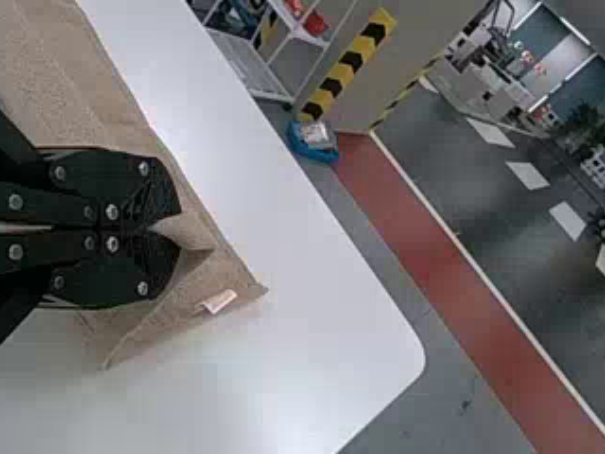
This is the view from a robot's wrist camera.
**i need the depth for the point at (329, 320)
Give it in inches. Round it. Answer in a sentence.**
The range from the camera to the point at (329, 320) is 16 in.

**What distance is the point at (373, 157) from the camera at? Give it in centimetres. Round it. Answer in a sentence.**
The distance from the camera to the point at (373, 157) is 295 cm.

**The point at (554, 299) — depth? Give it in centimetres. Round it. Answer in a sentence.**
Along the camera's viewing axis, the point at (554, 299) is 343 cm out.

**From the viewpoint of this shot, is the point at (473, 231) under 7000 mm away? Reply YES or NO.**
YES

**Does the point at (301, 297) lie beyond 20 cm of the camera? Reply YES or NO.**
YES

